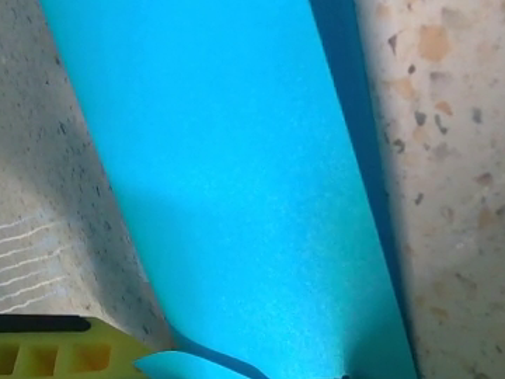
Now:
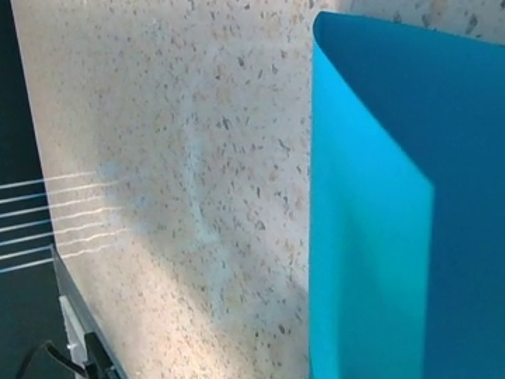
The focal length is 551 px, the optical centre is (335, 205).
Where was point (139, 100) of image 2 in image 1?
[6, 126]
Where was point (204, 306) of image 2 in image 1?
hidden
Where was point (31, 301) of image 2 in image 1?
out of view
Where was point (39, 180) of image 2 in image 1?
out of view
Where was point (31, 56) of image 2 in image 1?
out of view
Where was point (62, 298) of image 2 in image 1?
hidden
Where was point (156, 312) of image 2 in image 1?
hidden
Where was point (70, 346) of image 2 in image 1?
out of view
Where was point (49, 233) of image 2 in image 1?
out of view
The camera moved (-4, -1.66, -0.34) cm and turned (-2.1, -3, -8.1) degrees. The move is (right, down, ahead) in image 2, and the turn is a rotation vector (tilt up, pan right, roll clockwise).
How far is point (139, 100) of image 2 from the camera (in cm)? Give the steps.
In image 1: (6, 126)
Lens distortion: small
With the camera's turn undone = (6, 126) rotated by (2.1, 3, 8.1) degrees = (57, 65)
Disparity in x = 57 − 139 = -82 px
Pixels from centre = 57 − 335 = -278 px
Depth = (focal length × move right − pixels from centre × move ahead) ÷ disparity = (551 × (-4) − (-278) × (-0.34)) ÷ (-82) = (-2204 − 94.52) ÷ (-82) = -2298.52 ÷ (-82) = 28.0 cm
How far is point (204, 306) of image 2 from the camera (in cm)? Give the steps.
In image 1: hidden, so can't triangulate
Depth ≈ 25.6 cm
